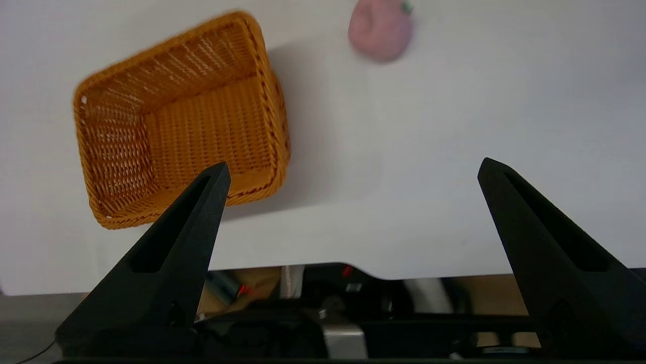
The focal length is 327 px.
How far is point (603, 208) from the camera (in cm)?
31.3
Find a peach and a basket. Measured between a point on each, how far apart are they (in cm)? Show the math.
Peach: pixel (381, 28), depth ~ 35.1 cm
Basket: pixel (186, 122), depth ~ 48.4 cm
Gap in the image plane ~ 27.7 cm
Depth gap = 48.4 - 35.1 = 13.3 cm
Straight-line distance = sqrt(gap in the image plane**2 + depth gap**2) = sqrt(27.7**2 + 13.3**2) = 30.7 cm
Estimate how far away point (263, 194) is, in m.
0.352
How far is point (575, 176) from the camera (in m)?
0.321
